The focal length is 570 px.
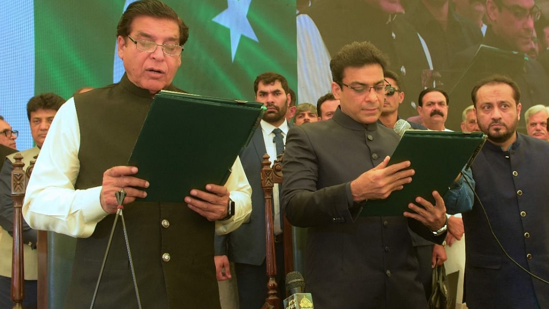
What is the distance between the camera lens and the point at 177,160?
1.51 metres

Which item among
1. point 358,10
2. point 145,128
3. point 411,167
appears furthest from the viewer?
point 358,10

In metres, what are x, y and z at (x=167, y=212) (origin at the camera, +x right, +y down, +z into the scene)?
(-0.32, 0.18, 1.72)

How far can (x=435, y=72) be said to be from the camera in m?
6.13

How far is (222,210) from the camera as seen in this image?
1.70m

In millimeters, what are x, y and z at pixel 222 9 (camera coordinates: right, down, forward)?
(-473, -1319, 5156)

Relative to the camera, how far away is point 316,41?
5546 mm

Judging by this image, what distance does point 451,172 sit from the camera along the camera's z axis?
70.4 inches

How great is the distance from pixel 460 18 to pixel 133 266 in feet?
18.2

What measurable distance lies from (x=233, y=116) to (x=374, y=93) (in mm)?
781

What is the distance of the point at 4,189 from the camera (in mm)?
3159

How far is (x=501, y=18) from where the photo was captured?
6495 millimetres

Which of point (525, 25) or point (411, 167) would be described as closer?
point (411, 167)

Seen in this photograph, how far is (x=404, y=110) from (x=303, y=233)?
3779 millimetres

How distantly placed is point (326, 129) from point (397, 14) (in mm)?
4229

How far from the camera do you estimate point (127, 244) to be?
1441mm

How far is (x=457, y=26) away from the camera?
20.5 ft

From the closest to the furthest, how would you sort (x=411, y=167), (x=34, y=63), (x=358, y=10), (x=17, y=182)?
(x=411, y=167)
(x=17, y=182)
(x=34, y=63)
(x=358, y=10)

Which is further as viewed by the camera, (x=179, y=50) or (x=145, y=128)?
(x=179, y=50)

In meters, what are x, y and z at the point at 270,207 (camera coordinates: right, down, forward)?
(-0.02, 0.27, 2.86)

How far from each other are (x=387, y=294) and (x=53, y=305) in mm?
1151

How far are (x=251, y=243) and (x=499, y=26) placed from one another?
4.77 meters

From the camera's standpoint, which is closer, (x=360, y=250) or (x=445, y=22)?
(x=360, y=250)
